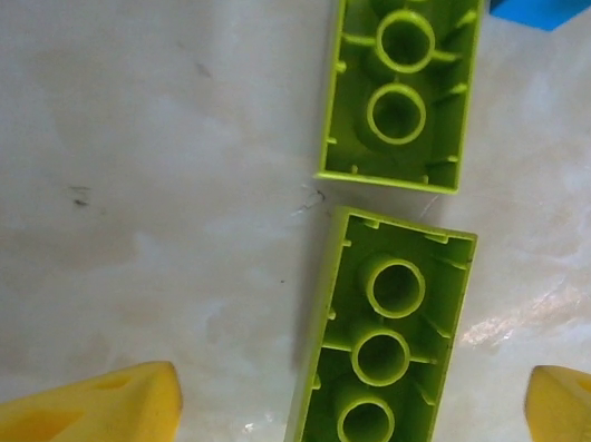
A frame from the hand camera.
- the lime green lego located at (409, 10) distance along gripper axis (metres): 0.043
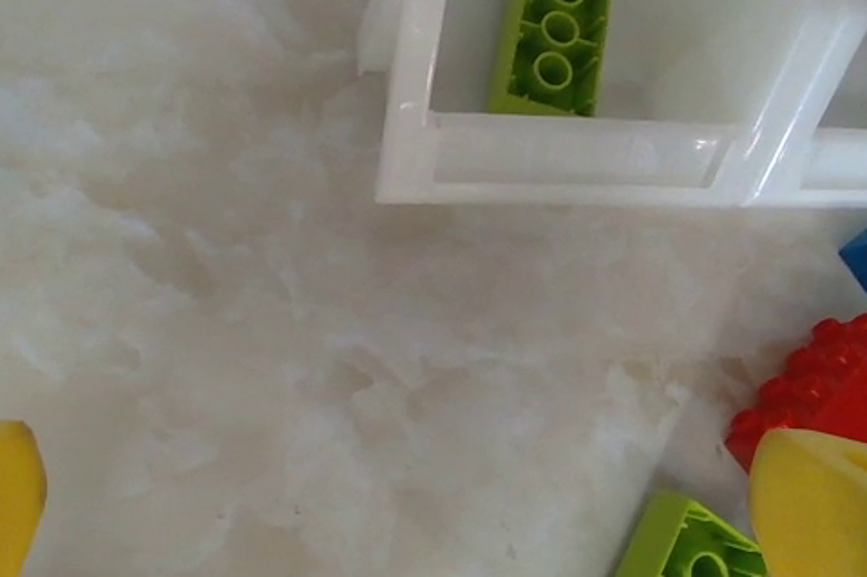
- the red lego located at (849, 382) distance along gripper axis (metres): 0.103
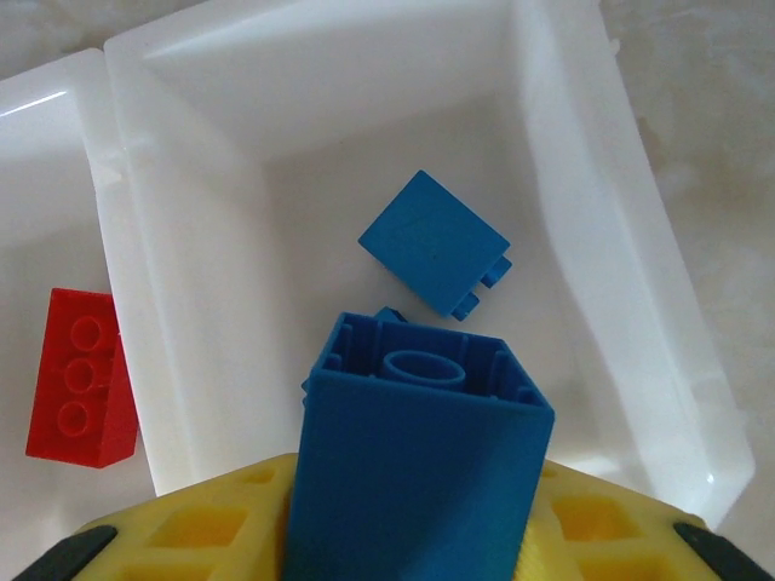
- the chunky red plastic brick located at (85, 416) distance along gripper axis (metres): 0.072
